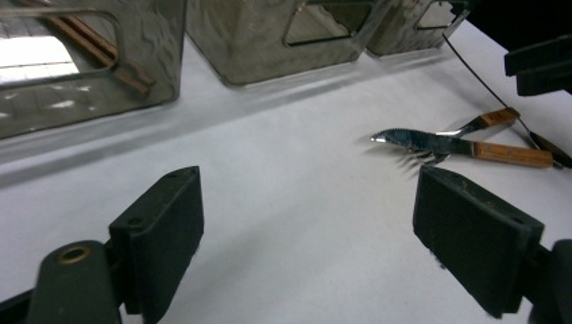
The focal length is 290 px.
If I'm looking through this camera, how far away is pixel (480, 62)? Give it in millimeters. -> around 393 millimeters
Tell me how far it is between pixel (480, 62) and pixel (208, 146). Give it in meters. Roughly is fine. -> around 0.40 meters
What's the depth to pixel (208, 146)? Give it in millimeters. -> around 170 millimeters
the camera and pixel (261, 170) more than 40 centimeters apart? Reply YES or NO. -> NO
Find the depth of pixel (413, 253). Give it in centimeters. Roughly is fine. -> around 17 centimeters
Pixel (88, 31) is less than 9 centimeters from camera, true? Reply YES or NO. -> NO
